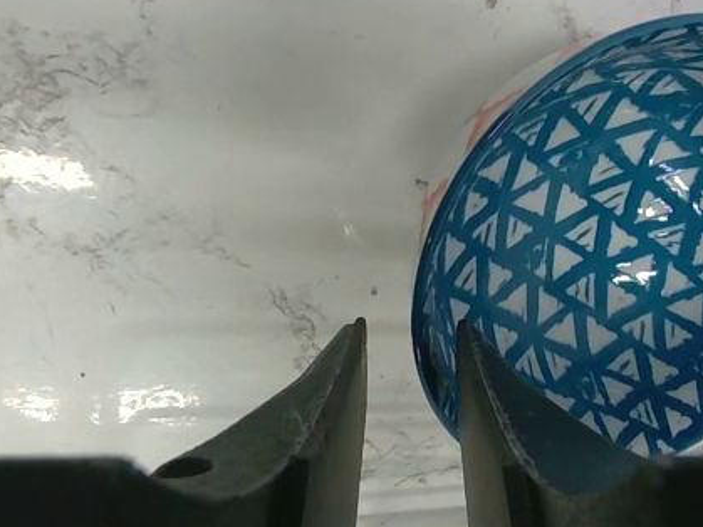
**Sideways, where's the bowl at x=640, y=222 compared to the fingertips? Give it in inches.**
Right by 2.7 in

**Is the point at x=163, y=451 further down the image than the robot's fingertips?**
Yes

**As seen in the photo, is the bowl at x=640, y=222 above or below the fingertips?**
Above

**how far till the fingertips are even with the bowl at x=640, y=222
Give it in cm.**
5.3 cm

